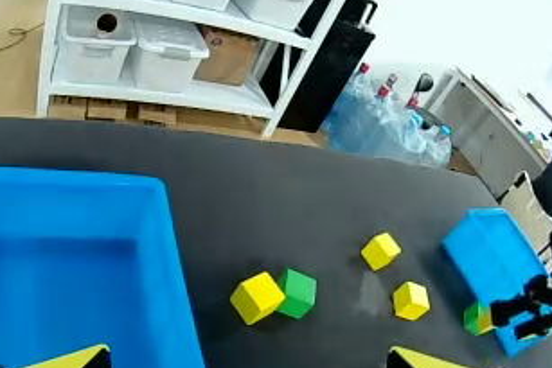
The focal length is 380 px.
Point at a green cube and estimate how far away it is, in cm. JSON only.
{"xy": [299, 288], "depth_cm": 33.4}
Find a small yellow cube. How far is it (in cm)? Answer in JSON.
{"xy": [412, 300], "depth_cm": 38.2}
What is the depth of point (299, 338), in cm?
33.0
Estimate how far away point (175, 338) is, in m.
0.233
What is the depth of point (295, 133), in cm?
205.0
